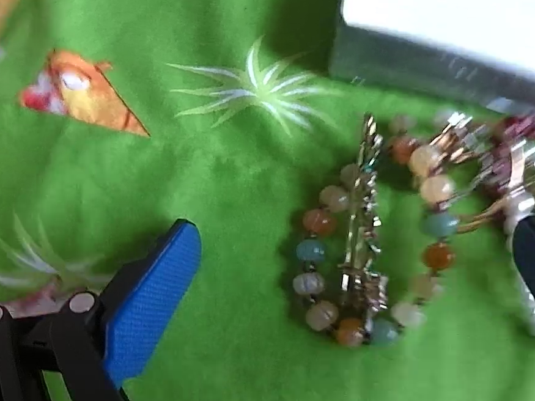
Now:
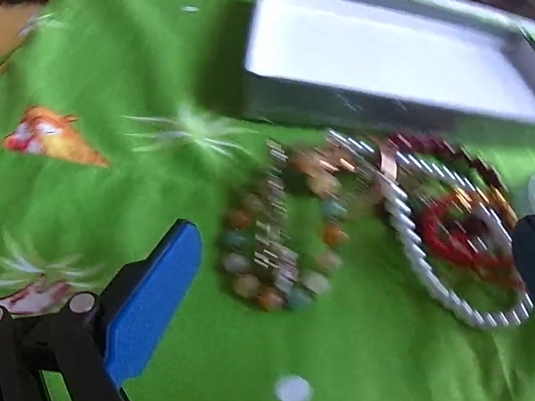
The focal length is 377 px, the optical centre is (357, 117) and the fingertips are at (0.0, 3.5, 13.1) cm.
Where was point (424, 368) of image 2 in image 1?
out of view
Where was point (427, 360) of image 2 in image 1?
out of view
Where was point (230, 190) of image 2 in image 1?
[306, 176]
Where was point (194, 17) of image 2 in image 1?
out of view
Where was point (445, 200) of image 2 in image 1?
out of view
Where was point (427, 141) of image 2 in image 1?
out of view
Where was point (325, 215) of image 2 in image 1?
[427, 222]
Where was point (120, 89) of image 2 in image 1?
[170, 28]
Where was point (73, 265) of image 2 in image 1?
[94, 268]
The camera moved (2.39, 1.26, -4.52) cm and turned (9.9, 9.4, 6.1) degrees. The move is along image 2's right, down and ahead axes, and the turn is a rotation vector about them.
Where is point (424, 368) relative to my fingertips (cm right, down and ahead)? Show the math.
Match in image 1: out of view, so can't triangulate
Depth by eye ≈ 12.9 cm
Right of the camera ≈ 2.7 cm
Down from the camera ≈ 10.4 cm
From the fingertips = (right, down, depth) - fingertips = (2.7, 10.4, 12.9) - (0.0, 3.5, 13.1) = (2.7, 6.9, -0.2) cm
If I closed now, would that point be between the fingertips? no
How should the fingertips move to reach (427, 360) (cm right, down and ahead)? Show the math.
Match in image 1: out of view, so can't triangulate
Depth by eye ≈ 13.2 cm
Right of the camera ≈ 2.9 cm
Down from the camera ≈ 10.2 cm
From the fingertips = (right, down, depth) - fingertips = (2.9, 10.2, 13.2) - (0.0, 3.5, 13.1) = (2.9, 6.7, 0.1) cm
If I closed now, would that point be between the fingertips? no
